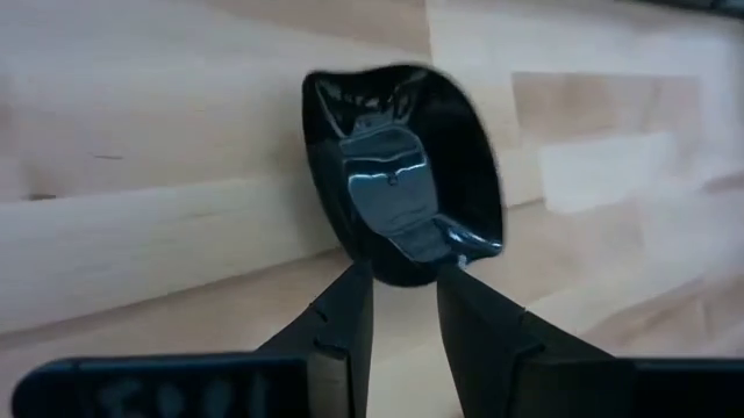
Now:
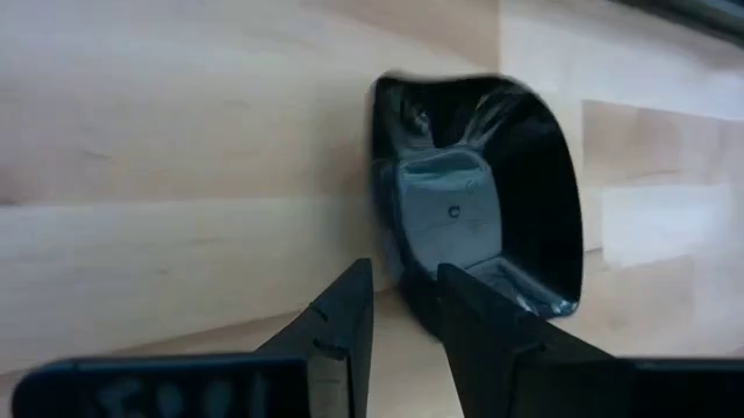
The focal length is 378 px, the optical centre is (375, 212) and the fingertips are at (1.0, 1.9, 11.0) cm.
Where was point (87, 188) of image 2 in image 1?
[101, 181]
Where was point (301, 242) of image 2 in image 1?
[270, 211]
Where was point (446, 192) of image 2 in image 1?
[383, 163]
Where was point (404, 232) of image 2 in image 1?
[351, 200]
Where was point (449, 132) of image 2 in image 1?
[378, 114]
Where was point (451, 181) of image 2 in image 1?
[386, 154]
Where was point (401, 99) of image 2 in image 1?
[330, 90]
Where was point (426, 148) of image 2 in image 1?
[359, 128]
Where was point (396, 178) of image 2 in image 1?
[336, 156]
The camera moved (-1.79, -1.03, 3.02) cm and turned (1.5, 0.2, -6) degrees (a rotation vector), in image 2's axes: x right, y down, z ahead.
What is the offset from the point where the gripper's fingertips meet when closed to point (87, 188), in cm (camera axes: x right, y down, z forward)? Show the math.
In image 1: (101, 181)
Lens distortion: small
Corrected for the turn = (101, 181) rotated by (-1.5, -0.2, 6) degrees = (104, 162)
Parallax in y = 162 − 188 = -26 px
Pixels from centre = 162 − 212 = -50 px
Depth = (focal length × move down − pixels from centre × move ahead) ÷ parallax = (378 × (-1.03) − (-50) × 3.02) ÷ (-26) = (-389.34 − (-151)) ÷ (-26) = -238.34 ÷ (-26) = 9.2 cm
Right of the camera = (x − centre x) × depth ÷ focal length = (87 − 375) × 9.2 ÷ 378 = -7.0 cm
Down from the camera = (y − centre y) × depth ÷ focal length = (188 − 212) × 9.2 ÷ 378 = -0.6 cm
From the fingertips = (right, down, depth) − fingertips = (-7.0, -0.6, 9.2) − (1.0, 1.9, 11.0) = (-8.0, -2.5, -1.8) cm
Is that point where the fingertips would close? no
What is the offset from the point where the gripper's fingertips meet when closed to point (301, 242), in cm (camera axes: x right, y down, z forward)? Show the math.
In image 1: (270, 211)
Lens distortion: small
Corrected for the turn = (270, 211) rotated by (-1.5, -0.2, 6) degrees = (269, 210)
Parallax in x = 269 − 301 = -32 px
Pixels from centre = 269 − 375 = -106 px
Depth = (focal length × move right − pixels from centre × move ahead) ÷ parallax = (378 × (-1.79) − (-106) × 3.02) ÷ (-32) = (-676.62 − (-320.12)) ÷ (-32) = -356.5 ÷ (-32) = 11.1 cm
Right of the camera = (x − centre x) × depth ÷ focal length = (301 − 375) × 11.1 ÷ 378 = -2.2 cm
Down from the camera = (y − centre y) × depth ÷ focal length = (242 − 212) × 11.1 ÷ 378 = 0.9 cm
From the fingertips = (right, down, depth) − fingertips = (-2.2, 0.9, 11.1) − (1.0, 1.9, 11.0) = (-3.2, -1.0, 0.1) cm
Is that point where the fingertips would close? maybe
